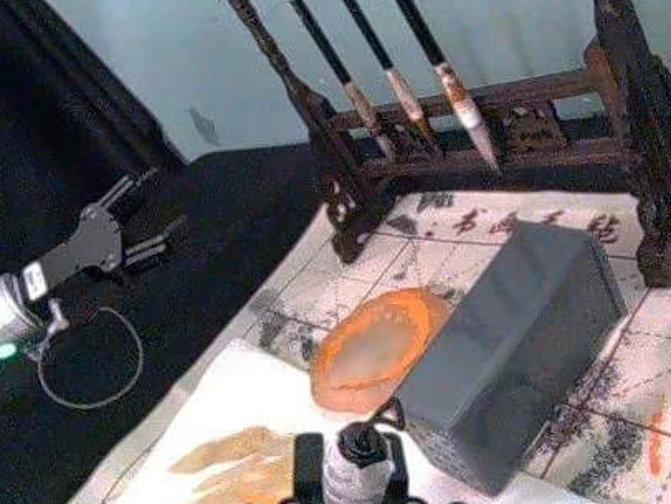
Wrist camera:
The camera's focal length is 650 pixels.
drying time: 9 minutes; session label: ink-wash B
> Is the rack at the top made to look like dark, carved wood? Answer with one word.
Yes
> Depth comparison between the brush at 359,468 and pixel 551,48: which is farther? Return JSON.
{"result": "pixel 551,48"}
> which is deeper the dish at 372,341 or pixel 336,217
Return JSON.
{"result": "pixel 336,217"}
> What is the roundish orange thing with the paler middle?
A shallow dish
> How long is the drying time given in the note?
9 minutes
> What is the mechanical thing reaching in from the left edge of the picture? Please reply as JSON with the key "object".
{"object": "robot arm with a gripper"}
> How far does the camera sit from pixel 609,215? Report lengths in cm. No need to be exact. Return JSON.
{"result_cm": 41}
